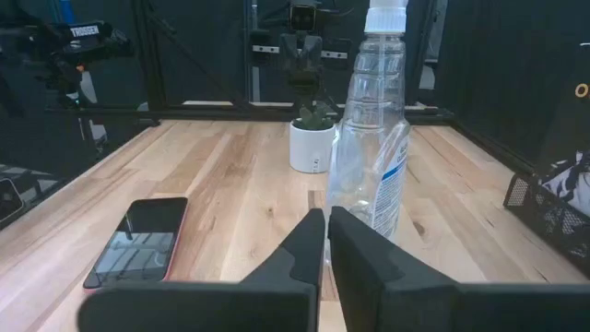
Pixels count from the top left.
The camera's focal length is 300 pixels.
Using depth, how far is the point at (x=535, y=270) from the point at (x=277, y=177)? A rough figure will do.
13 inches.
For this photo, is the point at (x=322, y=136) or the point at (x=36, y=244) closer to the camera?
The point at (x=36, y=244).
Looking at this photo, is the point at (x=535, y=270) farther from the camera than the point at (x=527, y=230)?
Nope.
